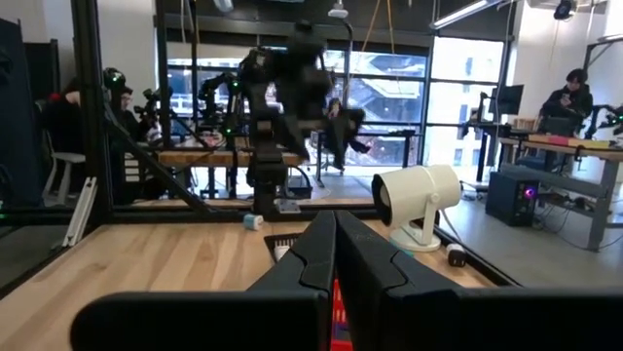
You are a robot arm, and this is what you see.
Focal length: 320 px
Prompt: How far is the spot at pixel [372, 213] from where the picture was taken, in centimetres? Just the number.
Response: 79.6

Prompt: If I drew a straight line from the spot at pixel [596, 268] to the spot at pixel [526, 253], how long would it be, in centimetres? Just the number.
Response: 42.4

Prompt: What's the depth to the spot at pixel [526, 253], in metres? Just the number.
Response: 2.440

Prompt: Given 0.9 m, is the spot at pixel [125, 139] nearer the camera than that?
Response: Yes.

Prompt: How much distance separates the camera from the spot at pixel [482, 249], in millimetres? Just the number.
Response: 2513

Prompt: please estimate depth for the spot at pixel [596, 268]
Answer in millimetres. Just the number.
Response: 2256

